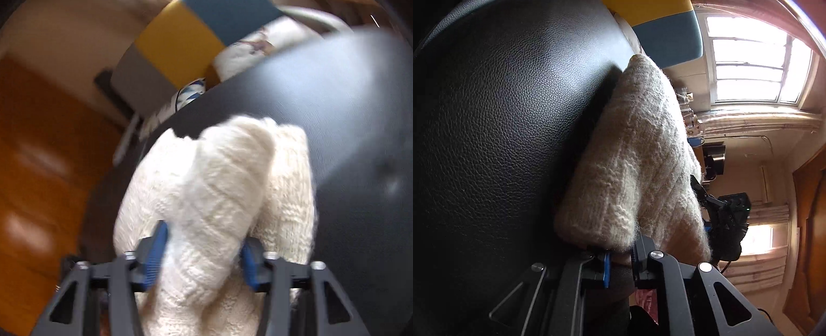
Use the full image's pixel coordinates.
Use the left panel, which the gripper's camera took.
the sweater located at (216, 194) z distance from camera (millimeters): 82
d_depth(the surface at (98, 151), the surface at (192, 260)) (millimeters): 1205
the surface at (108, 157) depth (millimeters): 1355
